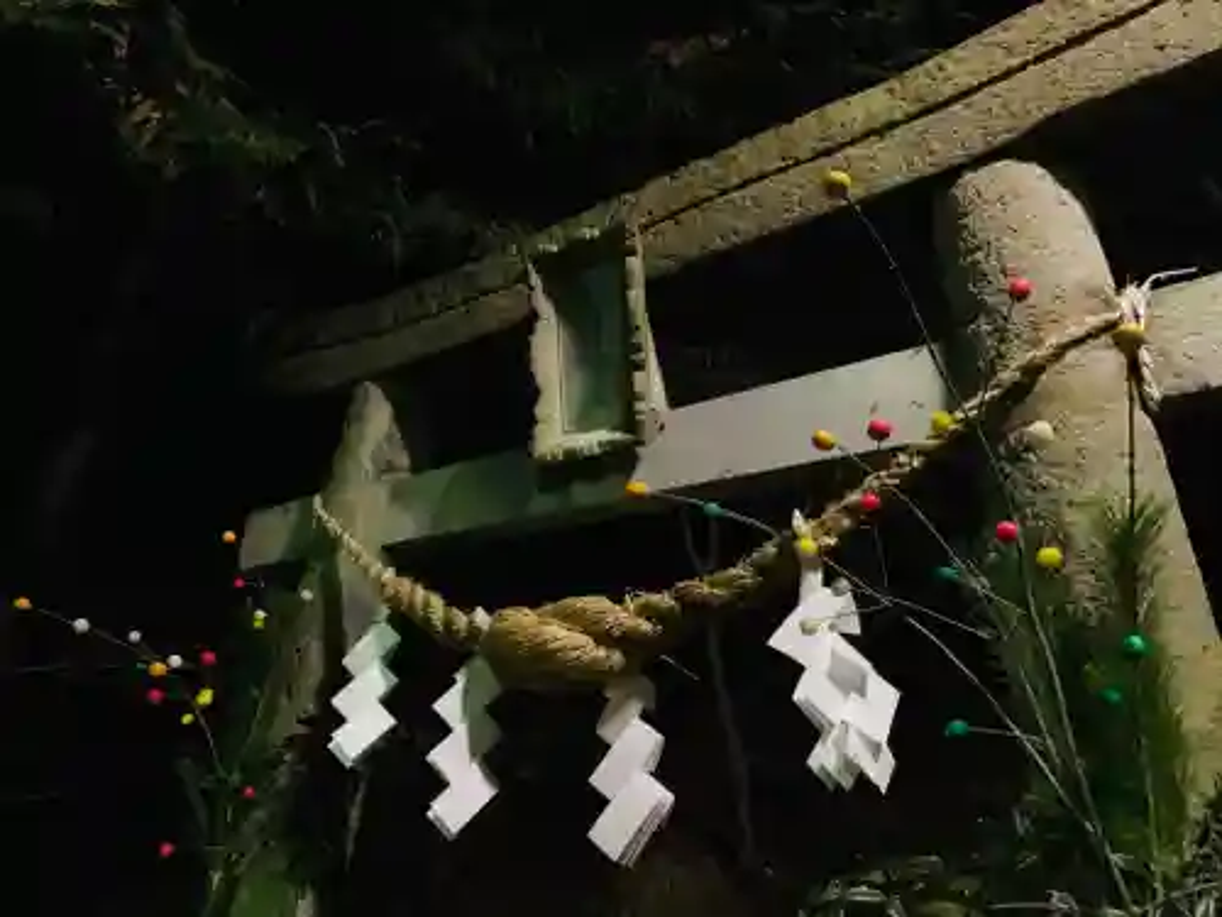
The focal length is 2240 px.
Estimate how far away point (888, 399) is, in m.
3.912
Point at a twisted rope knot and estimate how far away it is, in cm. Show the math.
Pixel: (565, 641)
Endpoints: (480, 649), (658, 634)
Apparent span = √((658 - 480)² + (649 - 634)²) = 179 px
Physical span ≈ 33.8 cm
Distance from the camera = focal length · physical span / apparent span = 2240 · 33.8 / 179 = 423.0 cm
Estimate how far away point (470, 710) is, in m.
4.392
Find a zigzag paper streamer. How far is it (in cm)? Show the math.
Pixel: (465, 749)
Endpoints: (450, 839), (477, 656)
Apparent span = √((477 - 450)² + (839 - 656)²) = 185 px
Physical span ≈ 36.2 cm
Distance from the camera = focal length · physical span / apparent span = 2240 · 36.2 / 185 = 438.3 cm
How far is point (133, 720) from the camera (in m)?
5.911
